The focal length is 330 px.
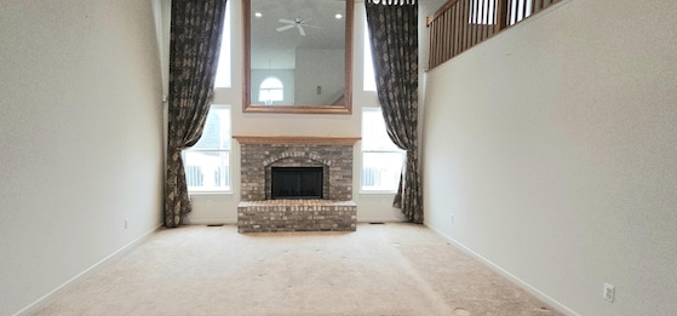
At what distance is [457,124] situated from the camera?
435 cm

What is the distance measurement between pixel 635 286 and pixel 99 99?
4578 mm

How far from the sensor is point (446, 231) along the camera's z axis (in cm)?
461

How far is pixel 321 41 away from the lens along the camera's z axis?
17.2ft

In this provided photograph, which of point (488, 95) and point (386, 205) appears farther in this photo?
point (386, 205)

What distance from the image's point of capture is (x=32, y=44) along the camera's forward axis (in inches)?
93.1

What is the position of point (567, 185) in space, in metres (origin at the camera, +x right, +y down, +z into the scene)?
(1.76, 0.22, 2.63)

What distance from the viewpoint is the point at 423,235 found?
4.76 meters

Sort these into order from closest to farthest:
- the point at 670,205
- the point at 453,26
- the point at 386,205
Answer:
the point at 670,205 < the point at 453,26 < the point at 386,205

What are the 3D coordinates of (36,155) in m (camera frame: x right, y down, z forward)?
(-2.29, -0.02, 2.40)

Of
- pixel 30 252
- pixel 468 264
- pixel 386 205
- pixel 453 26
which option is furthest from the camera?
pixel 386 205

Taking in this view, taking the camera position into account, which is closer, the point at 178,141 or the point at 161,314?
the point at 161,314

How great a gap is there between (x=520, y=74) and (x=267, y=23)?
3.63 m

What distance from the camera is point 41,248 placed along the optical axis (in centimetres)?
245

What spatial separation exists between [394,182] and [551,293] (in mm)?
3088

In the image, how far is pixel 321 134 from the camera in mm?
5322

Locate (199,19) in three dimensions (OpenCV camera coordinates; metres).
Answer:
(-2.09, -2.06, 4.89)

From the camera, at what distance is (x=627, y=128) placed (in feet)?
7.13

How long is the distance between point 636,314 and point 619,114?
1248 millimetres

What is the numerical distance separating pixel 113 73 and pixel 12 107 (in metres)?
1.41

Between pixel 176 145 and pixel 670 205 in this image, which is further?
pixel 176 145

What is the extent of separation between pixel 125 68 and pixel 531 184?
4.42 metres

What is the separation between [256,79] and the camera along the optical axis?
517cm
